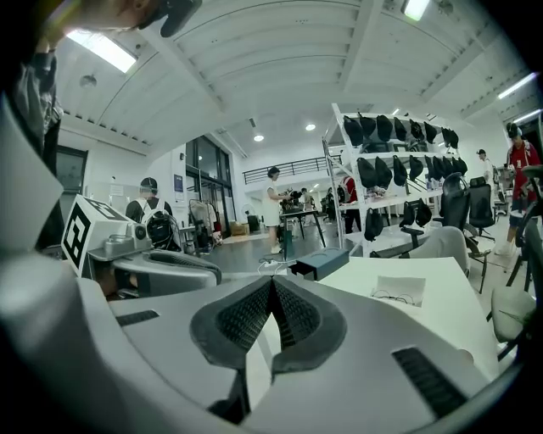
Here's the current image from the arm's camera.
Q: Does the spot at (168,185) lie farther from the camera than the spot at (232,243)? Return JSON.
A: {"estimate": false}
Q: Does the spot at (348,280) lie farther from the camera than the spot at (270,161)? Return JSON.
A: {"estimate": false}
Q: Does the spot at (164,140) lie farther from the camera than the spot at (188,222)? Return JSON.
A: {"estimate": false}
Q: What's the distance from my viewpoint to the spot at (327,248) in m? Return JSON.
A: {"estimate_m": 0.69}
